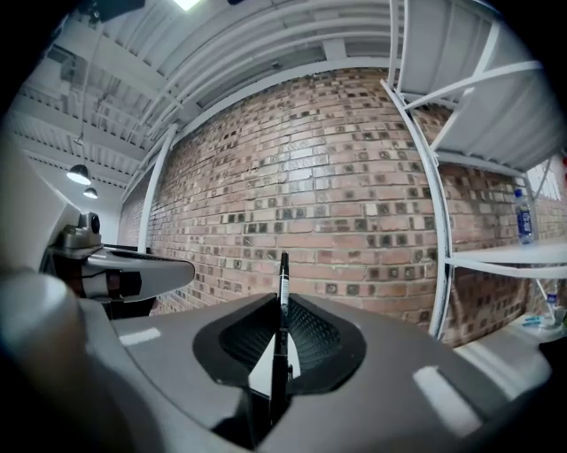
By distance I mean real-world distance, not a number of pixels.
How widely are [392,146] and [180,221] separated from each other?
1.47 metres

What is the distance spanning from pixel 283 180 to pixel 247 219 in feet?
0.87

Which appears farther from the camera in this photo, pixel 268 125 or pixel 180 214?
pixel 180 214

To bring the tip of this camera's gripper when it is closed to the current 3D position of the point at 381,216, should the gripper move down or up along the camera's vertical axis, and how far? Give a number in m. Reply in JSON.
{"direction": "up", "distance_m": 0.093}

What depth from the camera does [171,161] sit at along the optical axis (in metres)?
1.28

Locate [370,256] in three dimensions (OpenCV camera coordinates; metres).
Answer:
(0.321, 0.111, 0.447)

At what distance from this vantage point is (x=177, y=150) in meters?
1.26

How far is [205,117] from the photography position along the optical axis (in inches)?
45.81

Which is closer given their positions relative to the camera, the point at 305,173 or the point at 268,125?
the point at 305,173

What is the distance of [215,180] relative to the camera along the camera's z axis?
826 mm

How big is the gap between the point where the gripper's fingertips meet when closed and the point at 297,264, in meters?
0.45

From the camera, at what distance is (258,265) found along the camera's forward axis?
607 millimetres

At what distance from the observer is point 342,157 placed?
0.55m

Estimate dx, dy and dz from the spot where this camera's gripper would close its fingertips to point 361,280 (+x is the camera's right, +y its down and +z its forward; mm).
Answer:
(295, 151, 337)

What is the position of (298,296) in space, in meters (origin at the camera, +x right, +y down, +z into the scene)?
(0.010, 0.056, 0.100)

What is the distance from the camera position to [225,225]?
723 mm

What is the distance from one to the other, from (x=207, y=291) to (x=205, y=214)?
0.49m

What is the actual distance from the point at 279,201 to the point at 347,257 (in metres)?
0.38

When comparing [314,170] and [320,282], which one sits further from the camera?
[314,170]

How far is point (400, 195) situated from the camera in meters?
0.44

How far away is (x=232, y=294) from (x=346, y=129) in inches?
40.96

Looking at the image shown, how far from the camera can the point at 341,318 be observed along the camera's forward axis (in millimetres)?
65

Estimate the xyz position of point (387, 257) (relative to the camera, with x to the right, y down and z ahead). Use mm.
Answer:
(383, 114, 423)

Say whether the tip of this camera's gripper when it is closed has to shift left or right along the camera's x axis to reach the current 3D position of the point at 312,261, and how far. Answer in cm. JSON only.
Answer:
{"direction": "right", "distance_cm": 11.6}

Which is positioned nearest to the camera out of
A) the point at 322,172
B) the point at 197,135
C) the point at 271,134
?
the point at 322,172

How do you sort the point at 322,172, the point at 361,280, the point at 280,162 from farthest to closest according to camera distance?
the point at 280,162 > the point at 322,172 > the point at 361,280

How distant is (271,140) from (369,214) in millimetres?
668
